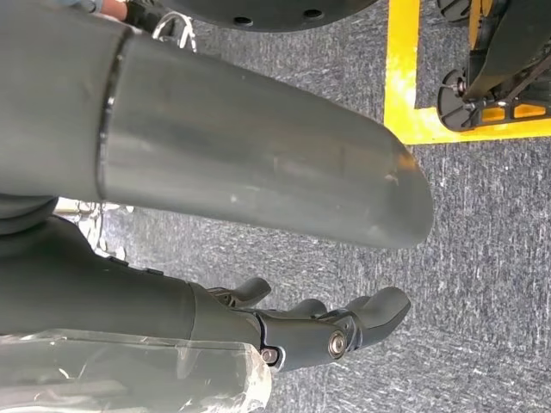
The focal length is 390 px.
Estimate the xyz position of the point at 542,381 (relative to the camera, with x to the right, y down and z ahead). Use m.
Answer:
(0.403, 0.265, 0.543)

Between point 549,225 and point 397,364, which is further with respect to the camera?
point 397,364

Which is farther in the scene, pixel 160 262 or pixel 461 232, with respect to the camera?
pixel 160 262

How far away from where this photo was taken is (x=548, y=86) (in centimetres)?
51.8

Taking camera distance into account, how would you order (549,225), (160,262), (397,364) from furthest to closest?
(160,262), (397,364), (549,225)

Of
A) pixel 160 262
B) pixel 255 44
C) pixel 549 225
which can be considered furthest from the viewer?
pixel 160 262

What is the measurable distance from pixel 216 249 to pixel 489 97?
0.796 metres

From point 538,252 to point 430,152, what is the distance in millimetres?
239

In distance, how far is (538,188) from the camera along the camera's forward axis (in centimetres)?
54.9

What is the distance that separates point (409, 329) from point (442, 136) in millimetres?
357

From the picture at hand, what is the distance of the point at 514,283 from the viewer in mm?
571

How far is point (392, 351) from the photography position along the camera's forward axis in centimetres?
71.9

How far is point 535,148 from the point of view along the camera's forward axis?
0.551 meters

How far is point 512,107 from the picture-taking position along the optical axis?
548 millimetres

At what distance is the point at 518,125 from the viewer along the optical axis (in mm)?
568

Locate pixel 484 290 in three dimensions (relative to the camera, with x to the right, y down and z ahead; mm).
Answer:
(343, 138, 603)

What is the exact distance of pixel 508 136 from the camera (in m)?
0.578

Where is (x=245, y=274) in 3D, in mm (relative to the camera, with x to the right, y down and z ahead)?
(-75, 180, 1024)

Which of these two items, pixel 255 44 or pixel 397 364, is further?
pixel 255 44

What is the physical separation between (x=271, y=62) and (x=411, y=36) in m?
0.372

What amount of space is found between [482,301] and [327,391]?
1.312ft

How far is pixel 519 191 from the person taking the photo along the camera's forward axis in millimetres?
566

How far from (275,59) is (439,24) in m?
0.413
